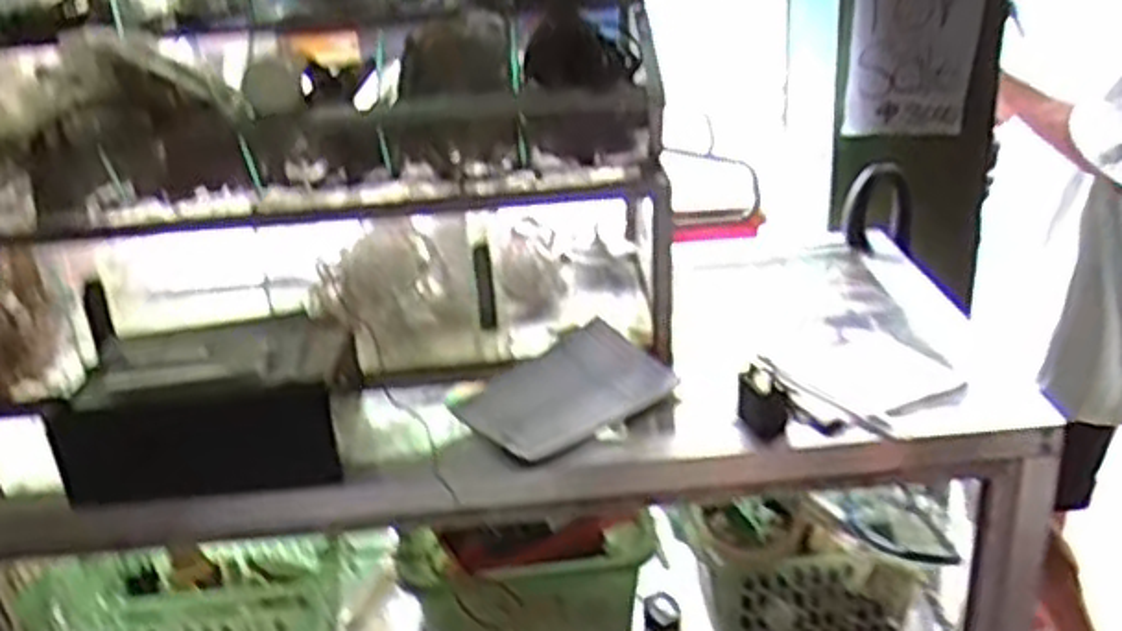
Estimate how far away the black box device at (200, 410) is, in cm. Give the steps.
Edge pixels: (45, 429), (331, 400)
True size: about 20.1 cm
Size in pixels = sqrt((331 - 45)^2 + (429 - 400)^2) = 287 px
Focal length: about 1040 px
Distance from the camera = focal length * true size / size in pixels = 1040 * 20.1 / 287 = 72.8 cm
